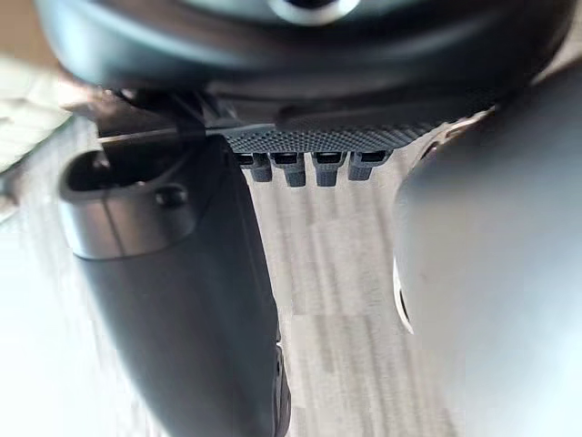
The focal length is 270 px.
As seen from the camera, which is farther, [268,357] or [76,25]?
[268,357]

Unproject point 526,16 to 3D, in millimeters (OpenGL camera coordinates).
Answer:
(33, 29, -38)

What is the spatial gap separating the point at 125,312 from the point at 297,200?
65.7 cm

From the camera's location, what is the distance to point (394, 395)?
1.906ft

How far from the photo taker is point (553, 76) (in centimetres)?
4.9

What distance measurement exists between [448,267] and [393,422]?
655 millimetres

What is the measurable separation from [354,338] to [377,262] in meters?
0.18

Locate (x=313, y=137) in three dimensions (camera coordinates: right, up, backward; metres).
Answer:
(0.004, 0.019, -0.061)

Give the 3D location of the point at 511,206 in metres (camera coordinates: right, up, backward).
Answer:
(0.057, 0.004, -0.072)

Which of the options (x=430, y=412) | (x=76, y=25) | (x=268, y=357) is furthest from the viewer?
(x=430, y=412)

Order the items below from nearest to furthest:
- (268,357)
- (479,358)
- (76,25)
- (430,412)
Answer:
(76,25)
(268,357)
(479,358)
(430,412)

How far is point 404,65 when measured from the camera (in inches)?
1.54

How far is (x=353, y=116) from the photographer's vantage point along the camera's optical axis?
0.149 ft

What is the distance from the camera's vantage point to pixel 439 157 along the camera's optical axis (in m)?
0.09

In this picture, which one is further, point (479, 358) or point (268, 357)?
point (479, 358)

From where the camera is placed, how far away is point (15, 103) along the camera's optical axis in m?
0.95

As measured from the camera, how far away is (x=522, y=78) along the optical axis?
4.4 centimetres

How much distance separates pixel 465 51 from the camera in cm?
3.9

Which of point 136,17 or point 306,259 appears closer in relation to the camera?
point 136,17

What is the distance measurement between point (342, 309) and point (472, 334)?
57.6 cm

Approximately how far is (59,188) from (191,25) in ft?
0.09

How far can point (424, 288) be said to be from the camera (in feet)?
0.31

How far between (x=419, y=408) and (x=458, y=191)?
0.64 m
